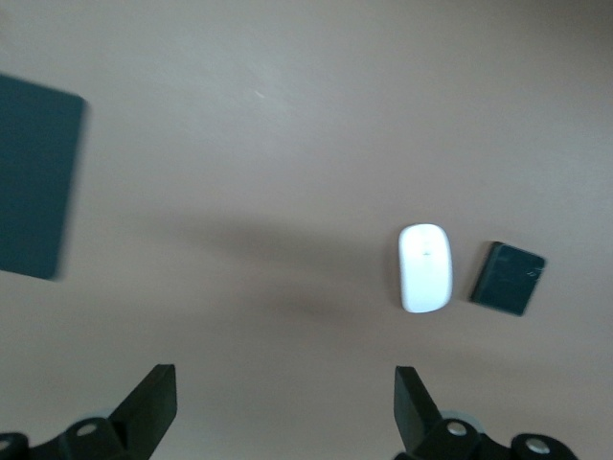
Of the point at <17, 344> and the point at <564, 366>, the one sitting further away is the point at <564, 366>.
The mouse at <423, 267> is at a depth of 45.3 centimetres.
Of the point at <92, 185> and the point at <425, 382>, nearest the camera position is the point at <92, 185>.
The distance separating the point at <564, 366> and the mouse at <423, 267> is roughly 27.9 centimetres.
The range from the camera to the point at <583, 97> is 44.6 centimetres.
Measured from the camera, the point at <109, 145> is 40.0 centimetres away.
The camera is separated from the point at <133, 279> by 43.3 centimetres.
